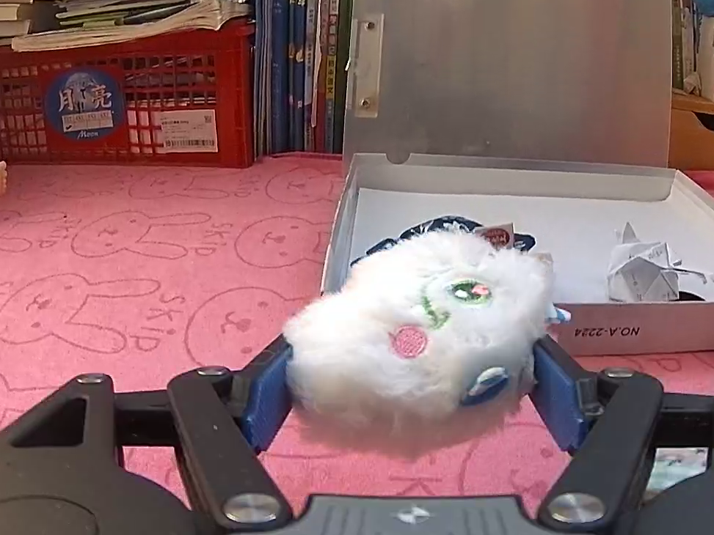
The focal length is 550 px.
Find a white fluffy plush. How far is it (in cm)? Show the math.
Pixel: (421, 336)
Edge pixels: (308, 305), (531, 364)
Apparent size = √((531 - 308)² + (364 - 305)²) = 231 px
Physical size ≈ 5.9 cm
Distance = focal length · physical size / apparent size = 550 · 5.9 / 231 = 14.0 cm
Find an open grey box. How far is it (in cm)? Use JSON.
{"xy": [645, 336], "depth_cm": 27.0}
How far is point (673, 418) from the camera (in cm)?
8.8
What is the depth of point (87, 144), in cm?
50.2
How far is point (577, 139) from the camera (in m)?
0.504
